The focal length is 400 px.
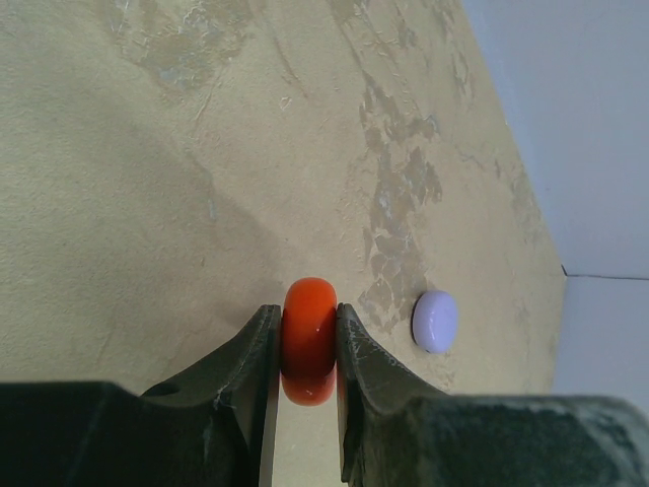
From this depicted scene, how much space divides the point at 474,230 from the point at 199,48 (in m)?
0.314

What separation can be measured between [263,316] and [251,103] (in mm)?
112

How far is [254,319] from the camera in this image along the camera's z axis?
0.125 metres

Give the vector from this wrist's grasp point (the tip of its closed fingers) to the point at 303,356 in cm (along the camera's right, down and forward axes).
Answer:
(-0.1, 1.2, -1.4)

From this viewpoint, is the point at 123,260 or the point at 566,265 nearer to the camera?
the point at 123,260

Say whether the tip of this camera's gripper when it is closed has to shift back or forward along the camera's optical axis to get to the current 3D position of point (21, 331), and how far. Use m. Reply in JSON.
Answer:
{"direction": "back", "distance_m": 0.024}

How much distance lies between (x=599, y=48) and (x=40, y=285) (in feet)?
1.645

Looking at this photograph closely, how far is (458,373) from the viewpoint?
37.5 cm

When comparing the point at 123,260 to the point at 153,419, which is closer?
the point at 153,419

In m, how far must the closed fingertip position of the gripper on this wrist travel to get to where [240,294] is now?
0.051

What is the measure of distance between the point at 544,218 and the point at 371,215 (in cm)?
46.8

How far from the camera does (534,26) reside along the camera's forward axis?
397 mm

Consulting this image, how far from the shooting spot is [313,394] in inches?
5.42

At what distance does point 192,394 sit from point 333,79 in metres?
0.210

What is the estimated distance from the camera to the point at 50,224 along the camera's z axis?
129 millimetres

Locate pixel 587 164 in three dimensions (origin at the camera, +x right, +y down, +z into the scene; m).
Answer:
(0.346, -0.110, 0.523)

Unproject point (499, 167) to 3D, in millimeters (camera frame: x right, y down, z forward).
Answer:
(198, -92, 457)

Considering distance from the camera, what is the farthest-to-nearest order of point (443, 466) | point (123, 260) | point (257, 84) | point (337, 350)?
point (257, 84) > point (123, 260) > point (337, 350) > point (443, 466)

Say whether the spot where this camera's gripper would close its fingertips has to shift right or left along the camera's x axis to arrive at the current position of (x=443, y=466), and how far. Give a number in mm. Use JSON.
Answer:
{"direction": "right", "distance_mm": 19}

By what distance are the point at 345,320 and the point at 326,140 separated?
13.6 centimetres

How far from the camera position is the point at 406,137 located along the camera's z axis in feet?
0.981

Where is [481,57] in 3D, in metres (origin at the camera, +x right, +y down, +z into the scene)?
(0.161, -0.201, 0.415)

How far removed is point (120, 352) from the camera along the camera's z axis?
5.75 inches

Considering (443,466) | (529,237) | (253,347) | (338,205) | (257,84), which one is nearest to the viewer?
(443,466)

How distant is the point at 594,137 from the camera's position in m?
0.484

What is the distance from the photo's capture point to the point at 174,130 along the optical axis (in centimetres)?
16.2

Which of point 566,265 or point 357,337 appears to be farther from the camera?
point 566,265
